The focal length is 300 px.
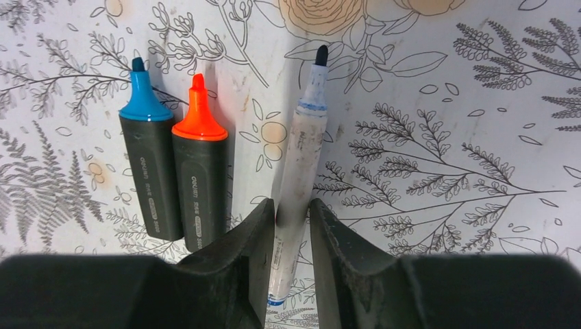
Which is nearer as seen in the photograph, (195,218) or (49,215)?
(195,218)

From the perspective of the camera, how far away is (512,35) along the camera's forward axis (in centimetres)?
10.6

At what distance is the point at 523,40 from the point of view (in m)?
0.106

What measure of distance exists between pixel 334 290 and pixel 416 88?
0.091 metres

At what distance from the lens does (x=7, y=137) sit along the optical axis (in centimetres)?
18.3

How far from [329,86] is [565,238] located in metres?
0.125

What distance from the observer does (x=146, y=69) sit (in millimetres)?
144

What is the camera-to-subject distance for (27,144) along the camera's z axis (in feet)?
0.596

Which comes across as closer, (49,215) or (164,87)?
(164,87)

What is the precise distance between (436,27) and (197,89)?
0.325ft

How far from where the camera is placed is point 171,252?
190 millimetres

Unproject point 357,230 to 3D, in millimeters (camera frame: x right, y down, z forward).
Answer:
(33, 32, 153)

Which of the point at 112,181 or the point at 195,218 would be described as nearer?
the point at 195,218

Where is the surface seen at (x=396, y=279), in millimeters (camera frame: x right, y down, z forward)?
(12, 13, 36)

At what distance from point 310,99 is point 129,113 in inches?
3.35

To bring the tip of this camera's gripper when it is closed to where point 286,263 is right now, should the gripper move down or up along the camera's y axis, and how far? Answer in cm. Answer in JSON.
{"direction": "down", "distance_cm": 3.4}

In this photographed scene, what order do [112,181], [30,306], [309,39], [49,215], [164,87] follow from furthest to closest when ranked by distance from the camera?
[49,215] → [112,181] → [164,87] → [309,39] → [30,306]

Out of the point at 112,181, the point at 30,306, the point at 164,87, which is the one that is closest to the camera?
the point at 30,306

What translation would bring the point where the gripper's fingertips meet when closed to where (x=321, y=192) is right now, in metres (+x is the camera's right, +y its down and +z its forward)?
(0.015, -0.006, 0.000)

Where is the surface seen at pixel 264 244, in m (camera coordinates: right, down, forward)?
(-0.010, 0.027, 0.106)

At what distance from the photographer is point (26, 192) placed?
0.199 m

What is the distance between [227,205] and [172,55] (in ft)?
0.263

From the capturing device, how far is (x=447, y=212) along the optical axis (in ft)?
0.453

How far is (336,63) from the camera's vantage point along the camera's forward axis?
123mm

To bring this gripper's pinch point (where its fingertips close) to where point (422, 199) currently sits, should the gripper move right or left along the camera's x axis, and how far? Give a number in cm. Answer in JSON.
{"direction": "right", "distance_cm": 6.1}

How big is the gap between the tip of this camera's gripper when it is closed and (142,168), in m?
0.078
